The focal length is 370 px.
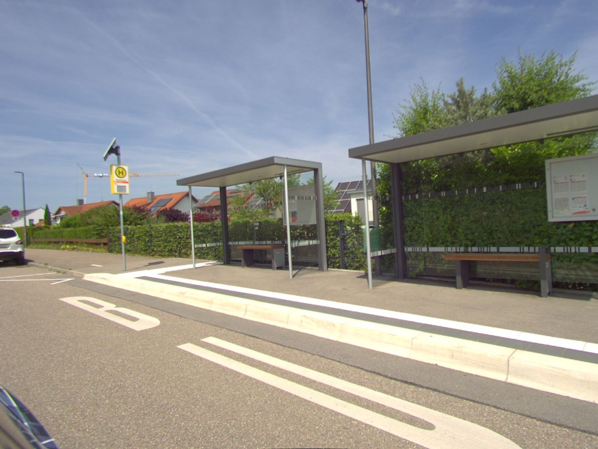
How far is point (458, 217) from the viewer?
7.00 m

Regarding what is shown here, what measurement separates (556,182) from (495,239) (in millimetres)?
1319

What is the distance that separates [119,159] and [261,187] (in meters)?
4.40

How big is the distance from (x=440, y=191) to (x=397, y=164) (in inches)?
39.3

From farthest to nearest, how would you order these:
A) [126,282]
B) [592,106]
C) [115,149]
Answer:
1. [115,149]
2. [126,282]
3. [592,106]

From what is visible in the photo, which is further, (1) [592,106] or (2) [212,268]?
(2) [212,268]

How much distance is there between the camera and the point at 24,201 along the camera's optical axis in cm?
3175

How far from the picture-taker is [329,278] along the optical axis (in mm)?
8072

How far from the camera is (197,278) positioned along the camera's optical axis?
30.6 feet

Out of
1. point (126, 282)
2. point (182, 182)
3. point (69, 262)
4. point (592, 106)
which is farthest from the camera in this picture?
point (69, 262)

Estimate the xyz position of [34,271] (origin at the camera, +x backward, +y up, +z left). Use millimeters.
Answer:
(-14588, -1721, 10054)

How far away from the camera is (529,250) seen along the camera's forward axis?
239 inches

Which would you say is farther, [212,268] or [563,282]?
[212,268]

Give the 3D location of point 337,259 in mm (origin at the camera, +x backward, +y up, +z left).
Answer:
(-9680, -889, -1005)

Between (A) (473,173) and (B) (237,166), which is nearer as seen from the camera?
(A) (473,173)

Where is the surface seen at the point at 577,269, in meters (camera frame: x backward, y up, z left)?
(-5.74, -0.69, -4.40)

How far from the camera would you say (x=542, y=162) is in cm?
601

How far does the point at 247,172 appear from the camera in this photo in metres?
9.06

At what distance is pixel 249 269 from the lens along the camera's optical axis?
1035cm

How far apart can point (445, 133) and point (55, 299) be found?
8.45 metres

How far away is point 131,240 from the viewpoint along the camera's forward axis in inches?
718

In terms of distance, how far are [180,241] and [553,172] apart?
41.9ft

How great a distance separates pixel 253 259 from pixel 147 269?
11.4ft
